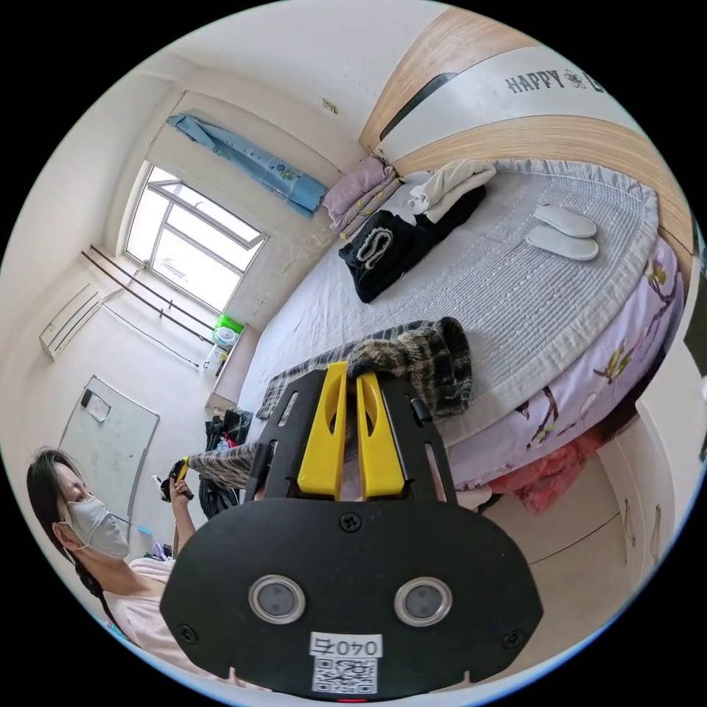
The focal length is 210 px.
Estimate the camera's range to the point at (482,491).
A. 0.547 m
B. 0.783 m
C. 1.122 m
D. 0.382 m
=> D. 0.382 m
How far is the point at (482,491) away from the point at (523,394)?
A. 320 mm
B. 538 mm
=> A. 320 mm
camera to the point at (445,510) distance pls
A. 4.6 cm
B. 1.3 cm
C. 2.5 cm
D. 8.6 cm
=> A. 4.6 cm
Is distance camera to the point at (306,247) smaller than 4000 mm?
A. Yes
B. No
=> A. Yes
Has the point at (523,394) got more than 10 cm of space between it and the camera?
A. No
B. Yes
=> B. Yes
